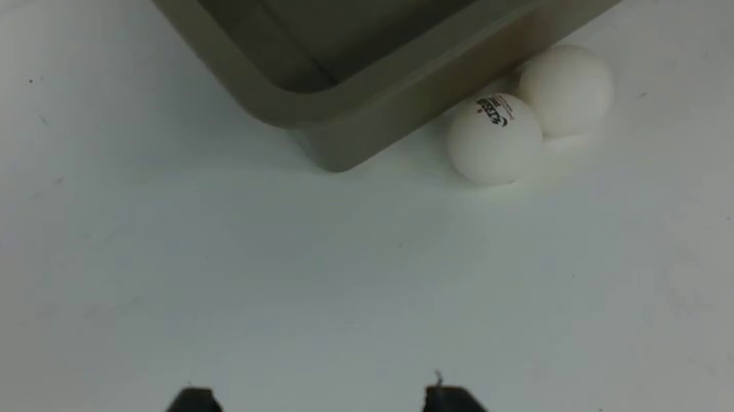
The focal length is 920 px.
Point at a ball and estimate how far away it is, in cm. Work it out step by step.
Pixel: (568, 90)
Endpoints: (544, 51), (594, 127)
Size in pixels = √((594 − 544)² + (127 − 51)²) = 91 px
Actual size ≈ 4.0 cm
Depth = focal length × actual size ÷ size in pixels = 920 × 4.0 ÷ 91 = 40.4 cm
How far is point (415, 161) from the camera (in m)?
0.425
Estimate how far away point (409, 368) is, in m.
0.373
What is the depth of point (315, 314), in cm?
39.1
